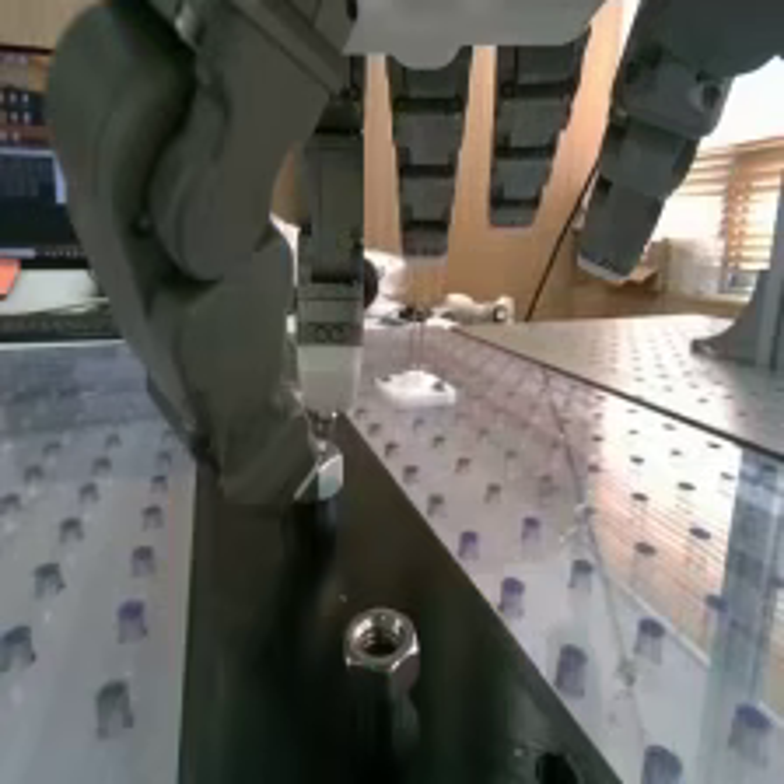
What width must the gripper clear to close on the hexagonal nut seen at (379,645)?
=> Roughly 1.3 centimeters.
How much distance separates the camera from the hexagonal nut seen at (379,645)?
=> Roughly 8.8 centimeters.
